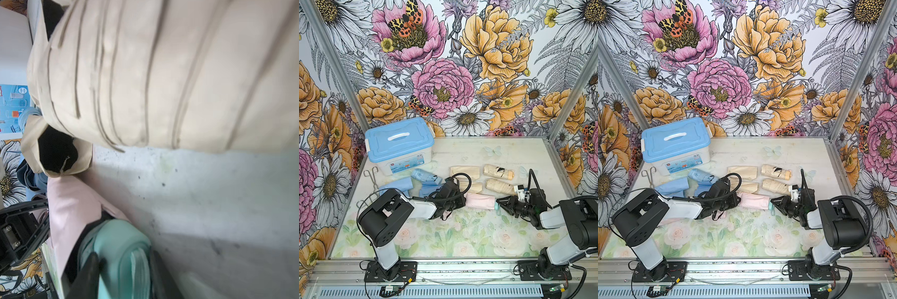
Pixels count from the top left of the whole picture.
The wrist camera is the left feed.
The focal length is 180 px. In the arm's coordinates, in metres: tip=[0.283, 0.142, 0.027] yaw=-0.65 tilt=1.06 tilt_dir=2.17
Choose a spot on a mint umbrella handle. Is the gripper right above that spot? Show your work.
Mint umbrella handle: pixel (122, 247)
Where the gripper would land: (153, 246)
Offset right in the image: about 0.006 m (measured parallel to the ground, though from here the point appears left of the landing spot)
Offset up in the image: about 0.012 m
Image right, in the arm's axes = (cos(yaw), sin(yaw)) = (cos(-0.65), sin(-0.65)) = (0.796, -0.605)
Image up, in the arm's axes = (-sin(yaw), cos(yaw)) = (0.605, 0.796)
Move = offset right * image right + offset up * image up = 0.006 * (0.796, -0.605) + 0.012 * (0.605, 0.796) = (0.012, 0.006) m
New position = tip + move = (0.283, 0.142) + (0.012, 0.006) = (0.295, 0.148) m
Length of the move = sqrt(0.012^2 + 0.006^2) = 0.013 m
Lined up (within 0.02 m)? 0.013 < 0.02, so yes
